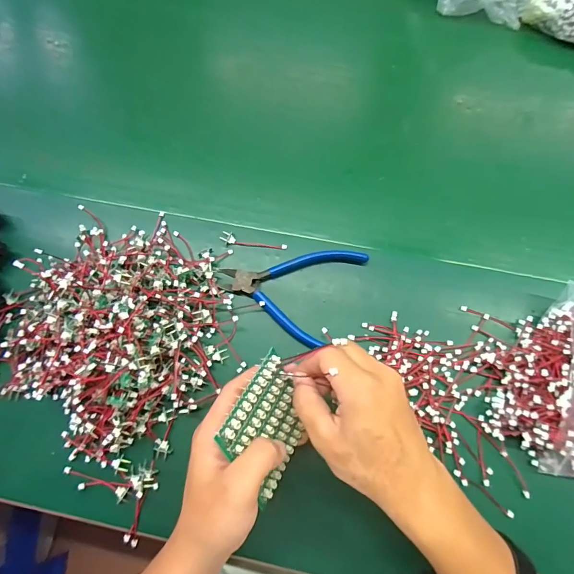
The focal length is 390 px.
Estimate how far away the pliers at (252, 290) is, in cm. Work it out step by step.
Edges: (218, 271), (368, 256)
True size across the line of sight ≈ 15.0 cm
Size in pixels = √((368 − 218)² + (271 − 256)²) = 151 px
Depth = focal length × true size ÷ size in pixels = 390 × 15.0 ÷ 151 = 38.7 cm
